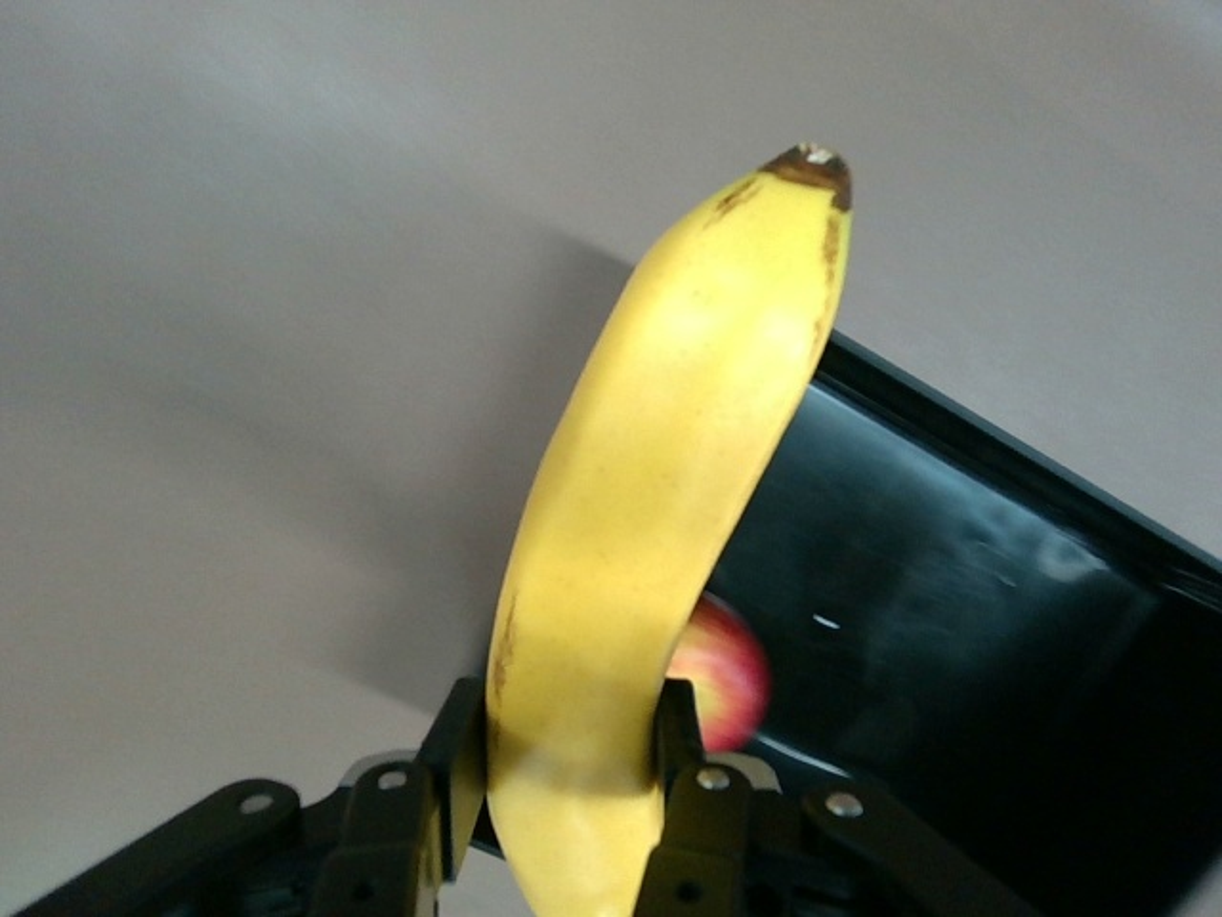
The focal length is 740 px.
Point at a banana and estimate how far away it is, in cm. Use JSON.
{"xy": [669, 497], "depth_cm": 12.9}
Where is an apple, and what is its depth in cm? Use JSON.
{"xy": [730, 681], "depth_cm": 31.9}
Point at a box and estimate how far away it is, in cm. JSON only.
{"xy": [993, 631], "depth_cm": 39.0}
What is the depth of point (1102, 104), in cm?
32.9
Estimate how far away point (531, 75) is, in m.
0.32
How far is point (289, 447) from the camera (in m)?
0.35
